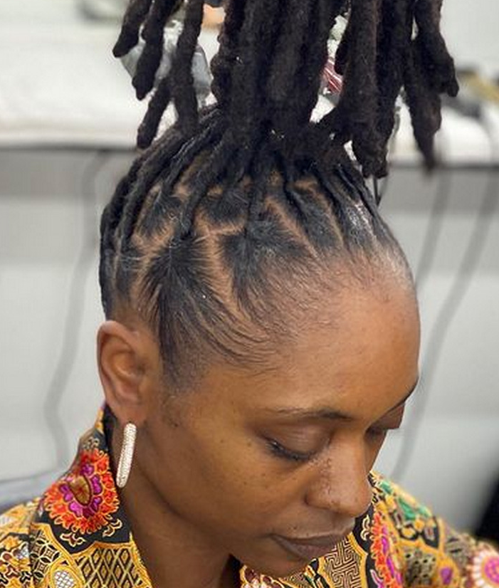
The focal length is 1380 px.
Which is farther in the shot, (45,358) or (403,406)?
(45,358)

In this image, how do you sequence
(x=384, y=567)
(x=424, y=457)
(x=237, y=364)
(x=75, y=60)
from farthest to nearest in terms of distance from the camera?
(x=424, y=457)
(x=75, y=60)
(x=384, y=567)
(x=237, y=364)

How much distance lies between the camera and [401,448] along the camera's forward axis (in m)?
2.51

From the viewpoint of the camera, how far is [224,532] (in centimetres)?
97

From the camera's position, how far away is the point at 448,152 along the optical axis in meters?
2.04

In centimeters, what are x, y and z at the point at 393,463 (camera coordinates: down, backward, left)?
(31, -251, -26)

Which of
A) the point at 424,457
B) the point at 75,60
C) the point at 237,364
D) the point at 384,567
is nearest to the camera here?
the point at 237,364

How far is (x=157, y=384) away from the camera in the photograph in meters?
0.94

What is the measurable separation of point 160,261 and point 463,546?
501 mm

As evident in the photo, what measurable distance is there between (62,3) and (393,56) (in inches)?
55.0

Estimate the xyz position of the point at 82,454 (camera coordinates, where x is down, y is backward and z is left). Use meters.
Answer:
(0.12, -1.04, 0.13)

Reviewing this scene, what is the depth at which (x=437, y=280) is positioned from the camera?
2.36m

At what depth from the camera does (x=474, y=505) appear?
264 centimetres

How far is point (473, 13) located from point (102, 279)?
1.48m

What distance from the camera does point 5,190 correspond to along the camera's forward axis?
2.05 metres

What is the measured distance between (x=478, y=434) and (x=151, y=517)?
163 centimetres

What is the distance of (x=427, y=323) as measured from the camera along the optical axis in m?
2.39

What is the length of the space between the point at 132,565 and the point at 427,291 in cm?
141

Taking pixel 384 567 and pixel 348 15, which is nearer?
pixel 348 15

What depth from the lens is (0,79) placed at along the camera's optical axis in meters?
1.94

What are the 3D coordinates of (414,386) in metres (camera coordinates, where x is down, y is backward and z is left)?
(0.06, -0.96, -0.12)

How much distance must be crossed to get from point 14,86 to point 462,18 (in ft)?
2.61

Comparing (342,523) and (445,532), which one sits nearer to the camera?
(342,523)
